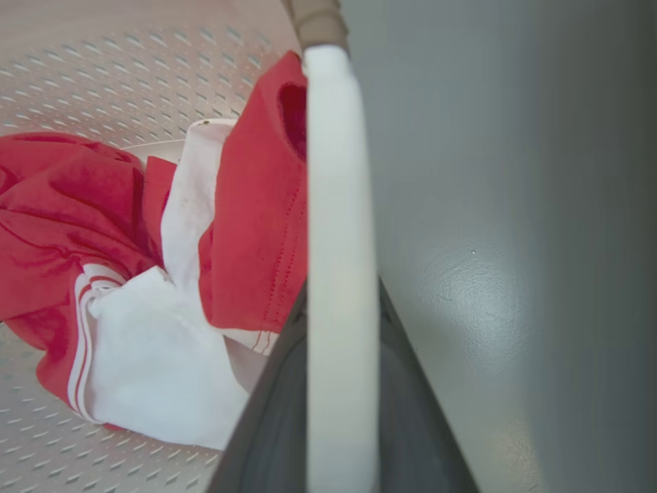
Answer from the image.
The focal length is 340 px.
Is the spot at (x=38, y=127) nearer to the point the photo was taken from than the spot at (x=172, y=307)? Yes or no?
no
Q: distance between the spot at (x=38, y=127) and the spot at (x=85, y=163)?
It's about 5 centimeters.
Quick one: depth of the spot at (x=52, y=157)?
Close to 18 centimeters.
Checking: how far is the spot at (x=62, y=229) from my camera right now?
Roughly 17 centimeters from the viewpoint.
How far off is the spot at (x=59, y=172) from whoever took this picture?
Estimated at 17 centimeters.
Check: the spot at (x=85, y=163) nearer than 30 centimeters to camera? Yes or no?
yes
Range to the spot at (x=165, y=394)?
I'd estimate 17 centimeters.
